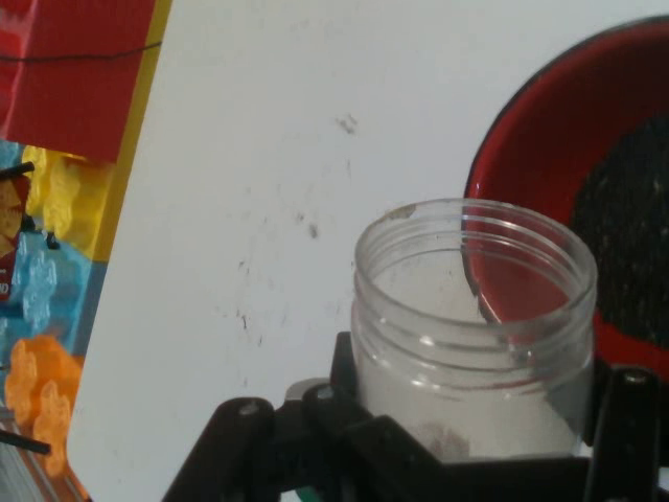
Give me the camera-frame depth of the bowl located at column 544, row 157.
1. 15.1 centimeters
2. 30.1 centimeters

2

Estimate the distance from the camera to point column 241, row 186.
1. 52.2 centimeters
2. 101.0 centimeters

1

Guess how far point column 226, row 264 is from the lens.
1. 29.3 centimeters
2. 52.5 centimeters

2

